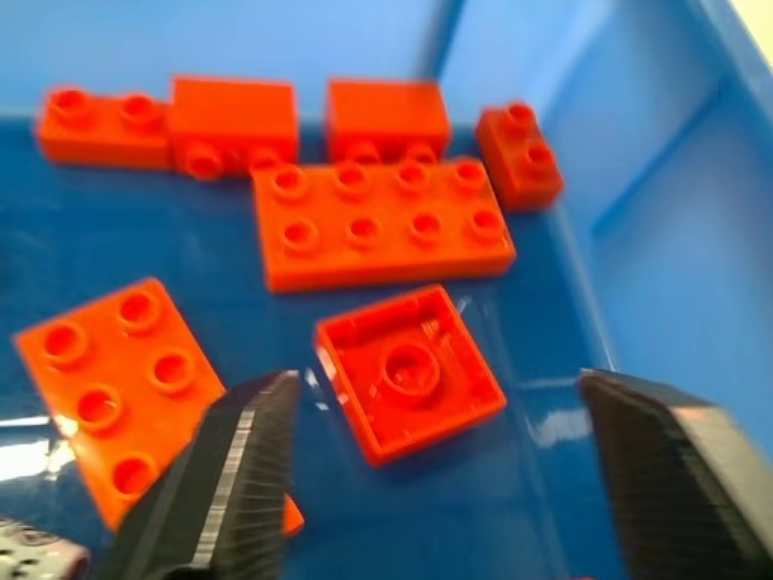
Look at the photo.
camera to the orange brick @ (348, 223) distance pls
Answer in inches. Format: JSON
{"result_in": 5.7}

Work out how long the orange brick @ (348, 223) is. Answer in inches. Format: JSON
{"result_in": 2.4}

